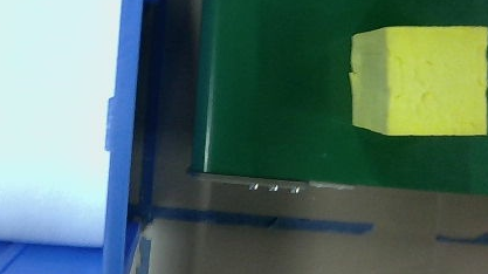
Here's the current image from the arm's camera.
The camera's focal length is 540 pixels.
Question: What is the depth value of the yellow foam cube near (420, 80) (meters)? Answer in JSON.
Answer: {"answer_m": 0.309}

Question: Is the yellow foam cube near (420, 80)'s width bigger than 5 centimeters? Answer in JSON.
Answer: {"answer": true}

